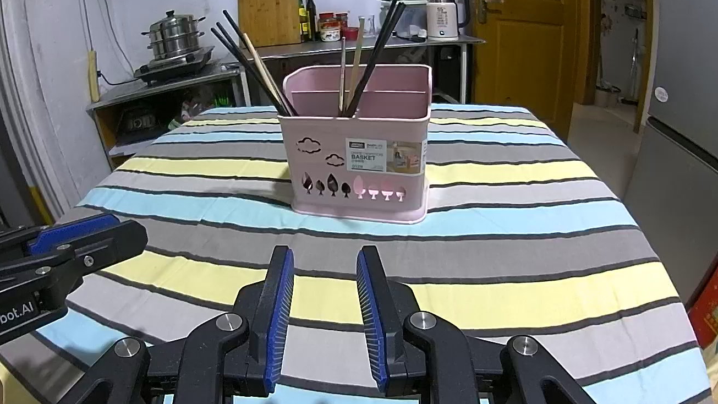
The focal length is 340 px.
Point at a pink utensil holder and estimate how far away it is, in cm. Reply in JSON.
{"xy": [362, 166], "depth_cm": 32.3}
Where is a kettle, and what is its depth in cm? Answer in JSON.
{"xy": [442, 19], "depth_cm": 132.3}
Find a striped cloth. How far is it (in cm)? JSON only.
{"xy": [524, 243], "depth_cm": 27.3}
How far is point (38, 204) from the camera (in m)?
1.134
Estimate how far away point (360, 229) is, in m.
0.331
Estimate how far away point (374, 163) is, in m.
0.316
